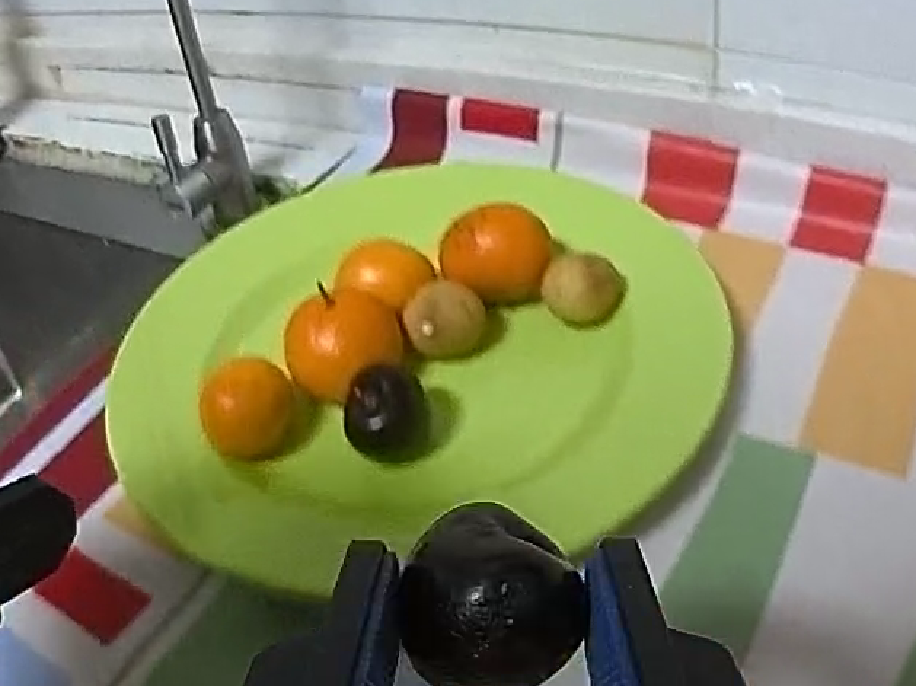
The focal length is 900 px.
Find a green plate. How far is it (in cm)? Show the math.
Position in the image: (562, 424)
Opposite edges: (108, 427), (729, 318)
Span in pixels = sqrt((729 - 108)^2 + (427 - 318)^2) = 630 px
Actual span: about 21.7 cm
Distance = focal length * actual span / span in pixels = 900 * 21.7 / 630 = 31.0 cm
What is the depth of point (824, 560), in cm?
24.4
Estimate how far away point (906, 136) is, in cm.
34.5
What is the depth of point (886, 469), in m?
0.266
